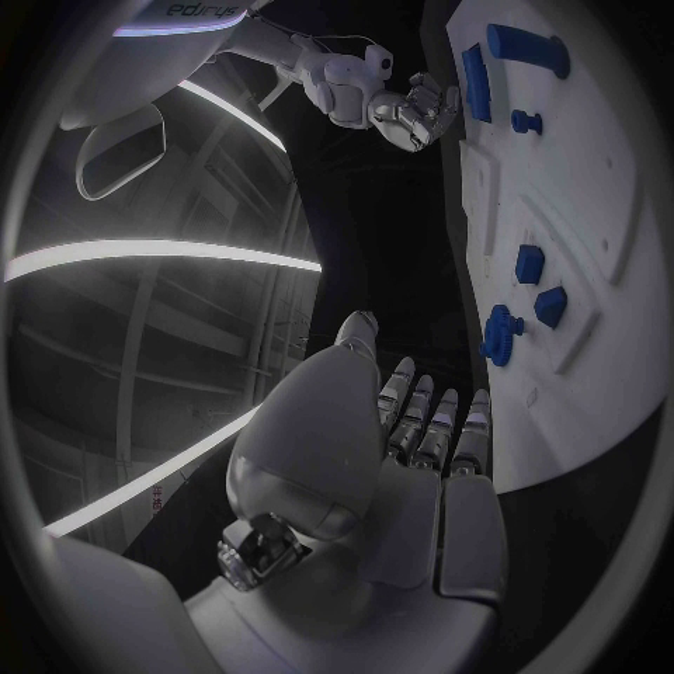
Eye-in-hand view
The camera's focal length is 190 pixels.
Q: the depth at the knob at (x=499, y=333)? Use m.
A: 0.170
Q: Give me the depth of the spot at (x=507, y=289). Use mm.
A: 165
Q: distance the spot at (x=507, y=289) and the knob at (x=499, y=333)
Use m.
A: 0.042
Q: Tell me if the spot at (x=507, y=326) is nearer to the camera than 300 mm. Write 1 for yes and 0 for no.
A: 1
